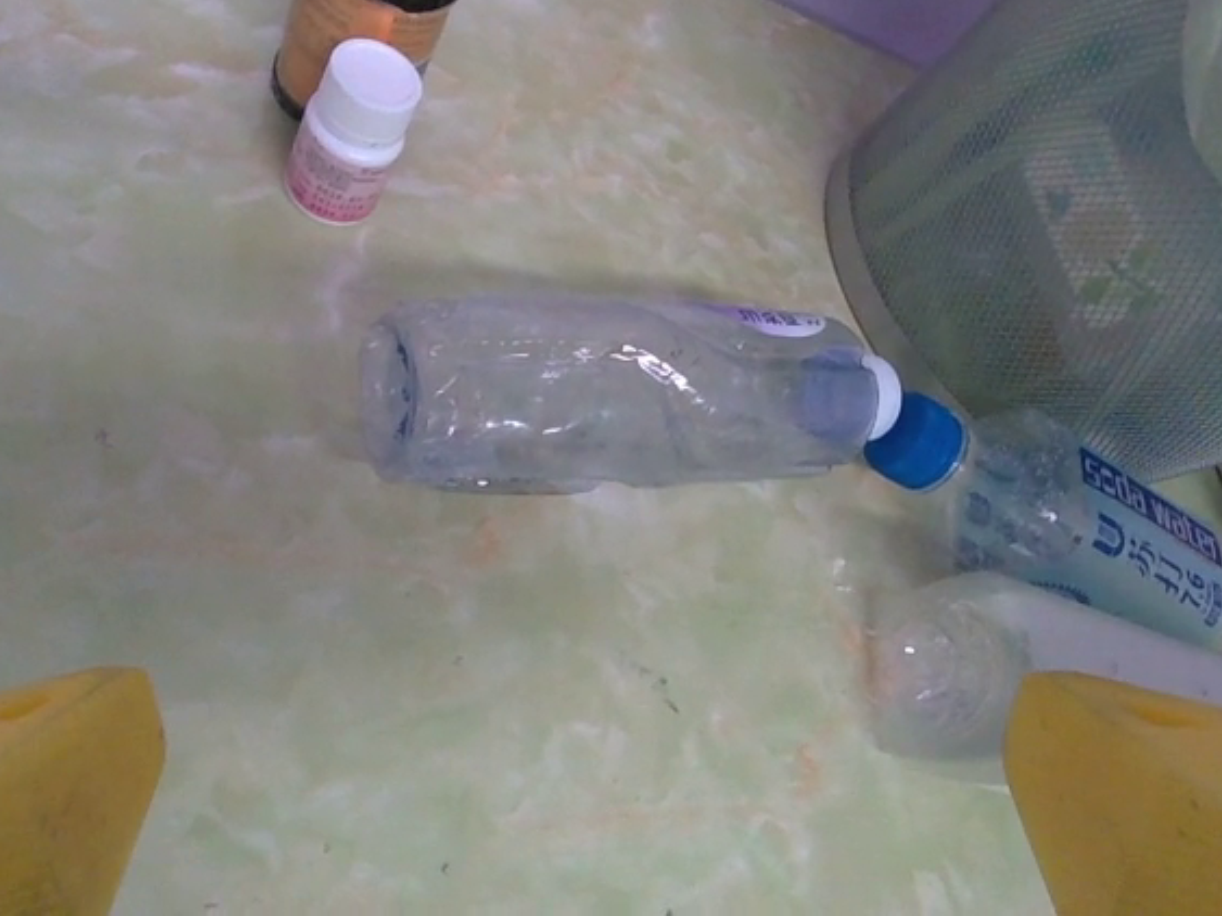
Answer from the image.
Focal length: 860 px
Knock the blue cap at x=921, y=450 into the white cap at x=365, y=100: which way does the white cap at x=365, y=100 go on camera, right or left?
Left
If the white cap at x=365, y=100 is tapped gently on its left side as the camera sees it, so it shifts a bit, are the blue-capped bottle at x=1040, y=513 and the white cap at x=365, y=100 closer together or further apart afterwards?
Closer together
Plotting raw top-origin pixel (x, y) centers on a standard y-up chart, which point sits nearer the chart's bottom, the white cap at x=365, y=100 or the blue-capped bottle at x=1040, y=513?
The white cap
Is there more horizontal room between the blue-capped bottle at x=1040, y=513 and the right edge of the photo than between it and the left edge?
No
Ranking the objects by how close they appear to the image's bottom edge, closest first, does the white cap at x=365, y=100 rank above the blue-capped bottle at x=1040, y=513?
No
